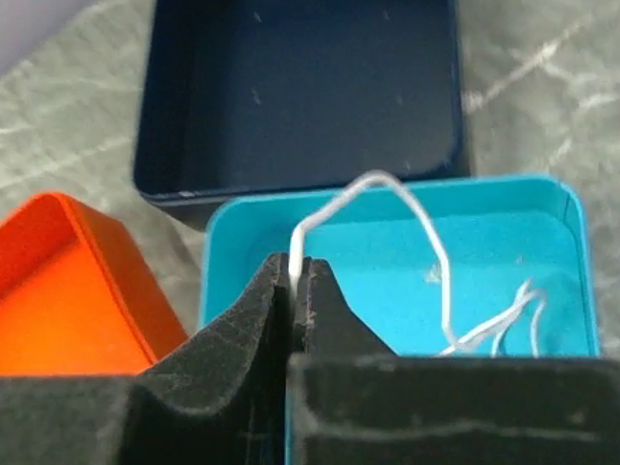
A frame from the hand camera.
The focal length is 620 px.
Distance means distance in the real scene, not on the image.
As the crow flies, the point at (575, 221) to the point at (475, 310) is 7.2 centimeters.
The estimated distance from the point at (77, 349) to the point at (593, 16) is 37.3 centimeters.
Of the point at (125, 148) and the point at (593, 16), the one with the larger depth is the point at (125, 148).
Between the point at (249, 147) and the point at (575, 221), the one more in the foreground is the point at (575, 221).
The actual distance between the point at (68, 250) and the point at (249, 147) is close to 14.1 centimeters.
